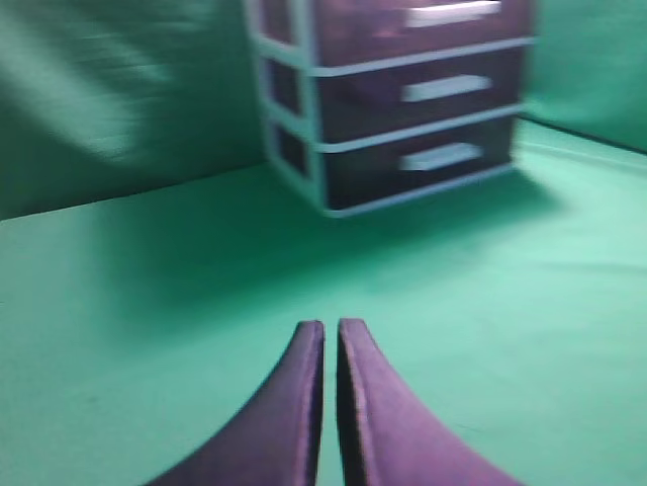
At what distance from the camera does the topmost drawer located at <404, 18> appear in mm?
589
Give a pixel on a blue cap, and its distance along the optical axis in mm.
No blue cap in view
